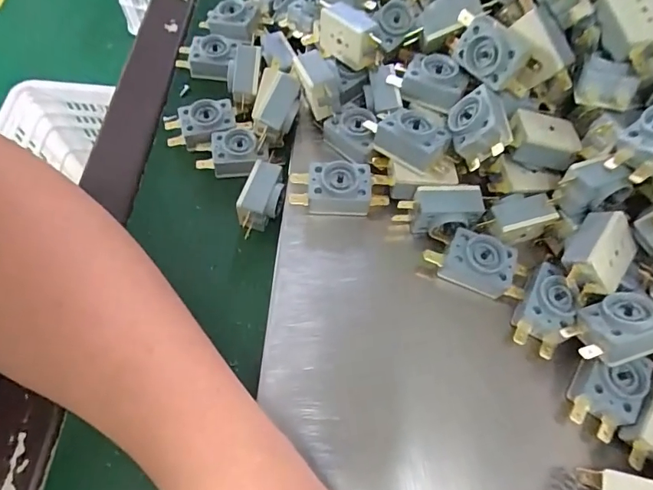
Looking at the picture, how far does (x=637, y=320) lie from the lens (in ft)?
0.711

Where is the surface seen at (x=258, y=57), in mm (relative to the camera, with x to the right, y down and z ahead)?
(-49, -137, 331)

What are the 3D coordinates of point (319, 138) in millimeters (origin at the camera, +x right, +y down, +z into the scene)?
(-4, -71, 300)

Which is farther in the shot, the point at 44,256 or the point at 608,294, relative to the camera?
the point at 608,294

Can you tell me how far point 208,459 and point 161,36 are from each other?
33.8 cm

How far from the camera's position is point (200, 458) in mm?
169

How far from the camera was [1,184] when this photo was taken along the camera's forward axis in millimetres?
220

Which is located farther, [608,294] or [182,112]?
[182,112]

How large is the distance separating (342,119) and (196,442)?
201mm

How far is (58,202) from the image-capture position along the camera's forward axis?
23.0 cm

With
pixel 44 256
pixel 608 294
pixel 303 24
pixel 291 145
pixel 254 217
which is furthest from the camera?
pixel 303 24

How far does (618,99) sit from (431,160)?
0.101 metres

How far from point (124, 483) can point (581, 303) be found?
0.253m

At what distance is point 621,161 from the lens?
9.39 inches

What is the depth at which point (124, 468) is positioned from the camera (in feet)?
0.761

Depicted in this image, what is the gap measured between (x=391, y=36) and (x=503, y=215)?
14.2 centimetres

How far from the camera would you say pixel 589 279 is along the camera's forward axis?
0.232m

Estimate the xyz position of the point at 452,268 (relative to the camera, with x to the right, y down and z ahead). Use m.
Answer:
(0.070, 0.013, 0.252)

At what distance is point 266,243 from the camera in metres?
0.297

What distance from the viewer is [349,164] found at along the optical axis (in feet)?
0.884

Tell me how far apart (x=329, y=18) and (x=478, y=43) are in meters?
0.096

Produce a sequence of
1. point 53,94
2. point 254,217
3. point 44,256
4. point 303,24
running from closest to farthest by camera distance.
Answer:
point 44,256 → point 254,217 → point 303,24 → point 53,94
